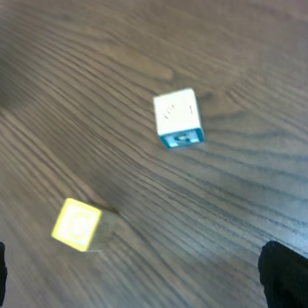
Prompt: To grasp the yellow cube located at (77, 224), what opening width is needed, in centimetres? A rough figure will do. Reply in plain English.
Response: To fit around the yellow cube located at (77, 224), the fingers should spread 4 cm.

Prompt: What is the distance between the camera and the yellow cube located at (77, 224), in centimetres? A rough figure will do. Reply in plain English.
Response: The depth of the yellow cube located at (77, 224) is 19 cm.

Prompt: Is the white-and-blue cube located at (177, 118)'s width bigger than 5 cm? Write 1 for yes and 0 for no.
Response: 0

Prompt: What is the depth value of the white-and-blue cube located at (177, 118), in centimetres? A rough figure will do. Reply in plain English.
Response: Seen from the camera, the white-and-blue cube located at (177, 118) lies at a depth of 19 cm.

